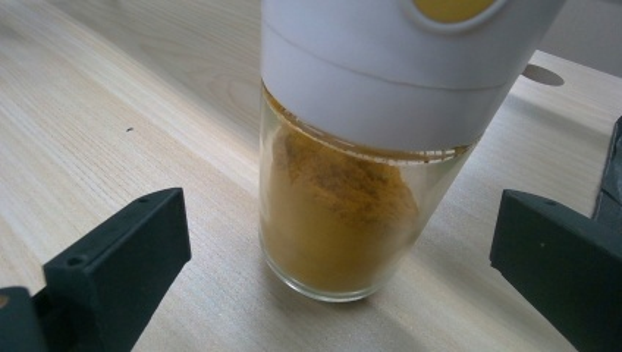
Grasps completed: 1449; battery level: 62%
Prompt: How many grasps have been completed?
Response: 1449 grasps have been completed.

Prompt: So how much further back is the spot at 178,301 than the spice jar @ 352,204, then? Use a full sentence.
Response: Measured from the camera, the spot at 178,301 sits behind the spice jar @ 352,204 by 2.8cm.

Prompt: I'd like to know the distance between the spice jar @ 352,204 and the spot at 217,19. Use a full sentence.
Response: The 3D distance between the spice jar @ 352,204 and the spot at 217,19 comes to 24.5cm.

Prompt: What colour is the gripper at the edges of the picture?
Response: The gripper is black.

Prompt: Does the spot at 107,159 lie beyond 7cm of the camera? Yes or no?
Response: yes

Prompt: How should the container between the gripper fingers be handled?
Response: Grip gently and keep it upright.

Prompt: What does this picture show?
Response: A clear container with a white top, partly filled with a yellowish-brown powder, stands on a light wood-grain surface between two dark gripper fingers.

